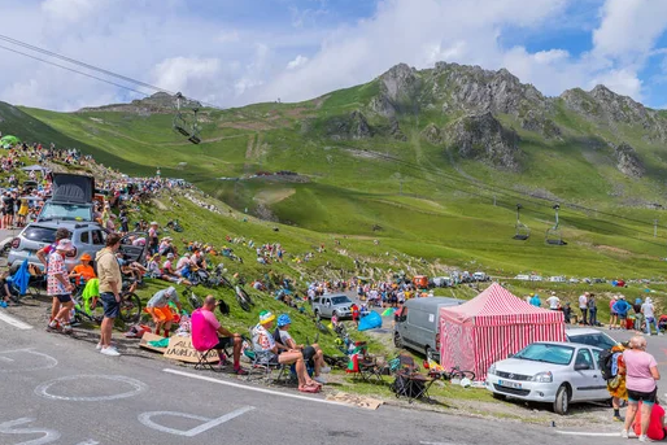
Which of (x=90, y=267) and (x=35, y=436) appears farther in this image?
(x=90, y=267)

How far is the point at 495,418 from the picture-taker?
38.3 ft

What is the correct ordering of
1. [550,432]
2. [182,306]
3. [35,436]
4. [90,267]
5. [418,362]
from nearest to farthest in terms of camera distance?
[35,436] → [550,432] → [90,267] → [182,306] → [418,362]

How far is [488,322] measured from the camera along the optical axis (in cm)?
1922

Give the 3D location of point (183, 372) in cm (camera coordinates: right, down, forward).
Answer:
(-308, 309, 1110)

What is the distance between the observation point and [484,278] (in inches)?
2685

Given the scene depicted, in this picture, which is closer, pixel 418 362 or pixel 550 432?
pixel 550 432

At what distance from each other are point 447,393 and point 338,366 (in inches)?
124

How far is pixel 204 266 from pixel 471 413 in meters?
14.3

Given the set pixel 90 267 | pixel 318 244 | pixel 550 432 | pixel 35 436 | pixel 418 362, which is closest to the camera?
pixel 35 436

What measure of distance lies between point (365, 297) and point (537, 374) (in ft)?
105

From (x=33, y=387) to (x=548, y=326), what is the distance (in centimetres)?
1681

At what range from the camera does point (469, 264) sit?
77600mm

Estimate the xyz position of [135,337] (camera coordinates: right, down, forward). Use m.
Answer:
(-4.91, 2.87, 13.40)

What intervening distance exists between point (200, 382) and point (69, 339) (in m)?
3.72

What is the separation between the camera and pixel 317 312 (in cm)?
3428

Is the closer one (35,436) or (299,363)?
(35,436)

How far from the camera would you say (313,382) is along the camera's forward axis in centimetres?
1150

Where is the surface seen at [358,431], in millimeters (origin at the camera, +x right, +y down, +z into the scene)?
(410, 3409, 8889)

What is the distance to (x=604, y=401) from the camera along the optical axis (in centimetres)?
1557

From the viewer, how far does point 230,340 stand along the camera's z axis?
12.1 m

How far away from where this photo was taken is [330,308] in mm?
34546

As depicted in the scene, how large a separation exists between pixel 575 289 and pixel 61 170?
60.7 metres
